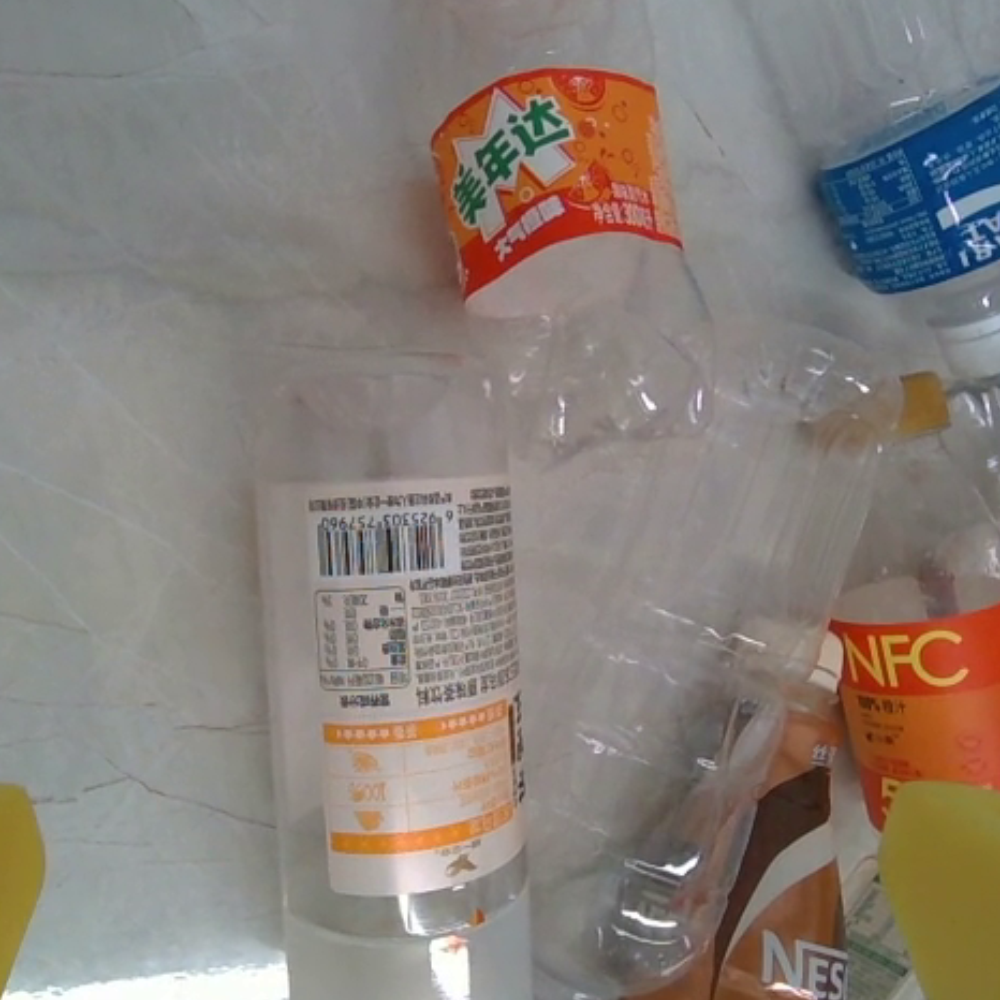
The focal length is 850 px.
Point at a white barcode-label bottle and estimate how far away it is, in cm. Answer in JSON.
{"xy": [387, 548], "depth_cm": 16.6}
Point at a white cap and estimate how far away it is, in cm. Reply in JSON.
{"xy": [996, 344], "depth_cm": 27.8}
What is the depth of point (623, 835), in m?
0.261
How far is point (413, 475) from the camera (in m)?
0.168
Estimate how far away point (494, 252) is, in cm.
19.8
